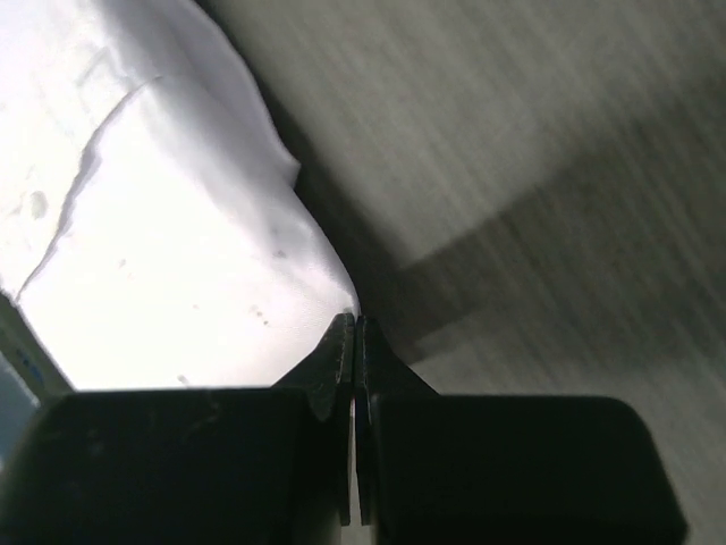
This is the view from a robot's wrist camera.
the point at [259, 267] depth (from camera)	16.7 cm
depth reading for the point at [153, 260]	19.7 cm
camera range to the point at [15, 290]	25.7 cm
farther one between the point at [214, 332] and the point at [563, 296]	the point at [214, 332]
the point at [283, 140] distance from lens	15.9 cm
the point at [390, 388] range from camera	8.5 cm
